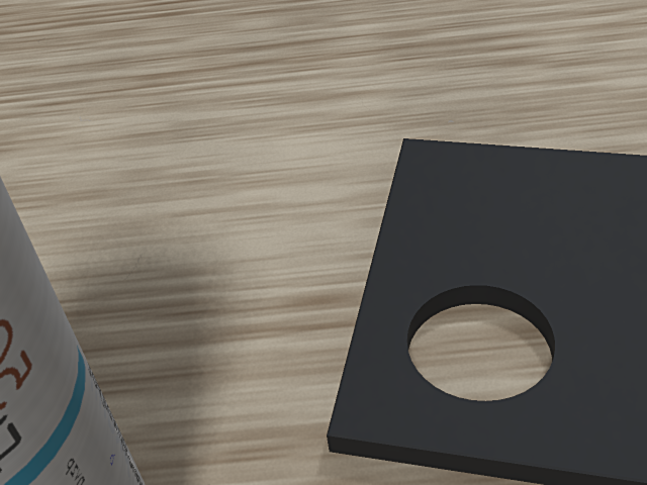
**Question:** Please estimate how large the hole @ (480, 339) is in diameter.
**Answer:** Roughly 4.0 cm.

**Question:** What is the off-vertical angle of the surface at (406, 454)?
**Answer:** Roughly 0°.

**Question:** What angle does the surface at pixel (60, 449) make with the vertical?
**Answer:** Roughly 0°.

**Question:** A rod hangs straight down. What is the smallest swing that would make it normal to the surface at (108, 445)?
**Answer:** Roughly 90°.

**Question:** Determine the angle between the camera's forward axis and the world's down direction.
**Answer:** Roughly 45°.

